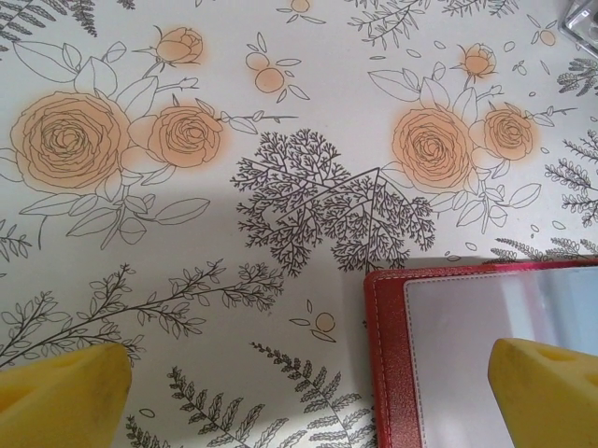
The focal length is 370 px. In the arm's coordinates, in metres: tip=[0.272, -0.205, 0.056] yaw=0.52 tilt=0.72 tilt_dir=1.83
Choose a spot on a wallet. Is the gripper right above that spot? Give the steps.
Wallet: pixel (436, 321)
Spot straight below the gripper: (284, 345)
Gap right in the image: about 0.060 m
Gap up in the image: about 0.007 m
Image right, in the arm's axes = (cos(yaw), sin(yaw)) = (cos(0.52), sin(0.52)) = (0.868, 0.497)
Image up, in the arm's axes = (-sin(yaw), cos(yaw)) = (-0.497, 0.868)
Move = gap right * image right + gap up * image up = 0.060 * (0.868, 0.497) + 0.007 * (-0.497, 0.868) = (0.049, 0.036) m
Target = tip + move = (0.272, -0.205) + (0.049, 0.036) = (0.321, -0.169) m
Length of the move = sqrt(0.049^2 + 0.036^2) = 0.061 m
Lined up (within 0.02 m)? 0.061 >= 0.02, so no
